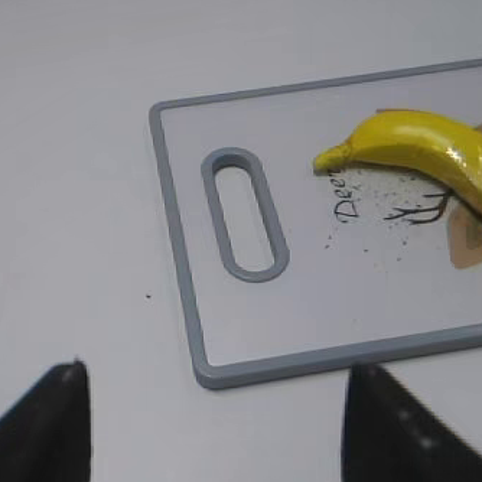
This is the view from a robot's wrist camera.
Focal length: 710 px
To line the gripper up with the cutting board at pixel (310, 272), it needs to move 0.06 meters to the right.
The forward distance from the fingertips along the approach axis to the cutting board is 0.28 meters.
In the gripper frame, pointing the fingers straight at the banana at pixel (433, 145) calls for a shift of 0.14 meters to the right and 0.03 meters down.
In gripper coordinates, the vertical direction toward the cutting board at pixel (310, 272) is down.
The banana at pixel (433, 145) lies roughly 0.35 meters from the fingertips.
